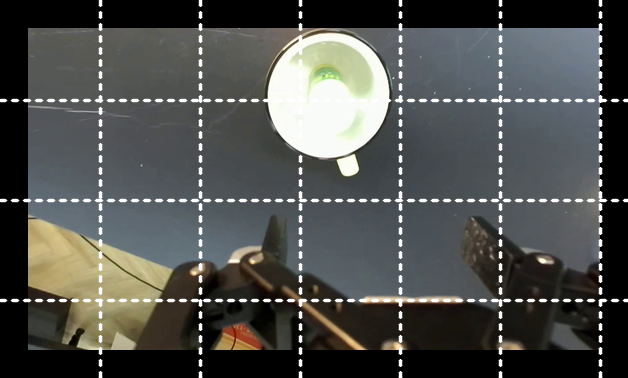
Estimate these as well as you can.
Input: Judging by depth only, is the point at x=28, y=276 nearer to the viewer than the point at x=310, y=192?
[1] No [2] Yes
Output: 1
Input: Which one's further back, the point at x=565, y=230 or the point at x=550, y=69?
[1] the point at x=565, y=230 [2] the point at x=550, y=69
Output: 1
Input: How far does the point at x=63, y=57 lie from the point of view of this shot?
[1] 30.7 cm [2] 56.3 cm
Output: 1
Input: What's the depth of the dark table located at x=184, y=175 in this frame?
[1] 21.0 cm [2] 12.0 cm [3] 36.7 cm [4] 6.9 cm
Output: 3
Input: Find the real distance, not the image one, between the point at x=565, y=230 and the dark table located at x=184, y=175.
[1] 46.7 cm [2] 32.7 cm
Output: 1
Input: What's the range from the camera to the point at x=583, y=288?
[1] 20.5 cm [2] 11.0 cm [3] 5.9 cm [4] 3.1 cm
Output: 2
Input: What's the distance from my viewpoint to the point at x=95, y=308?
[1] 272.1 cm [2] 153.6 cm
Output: 2
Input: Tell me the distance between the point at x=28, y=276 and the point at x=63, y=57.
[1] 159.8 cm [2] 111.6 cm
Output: 1
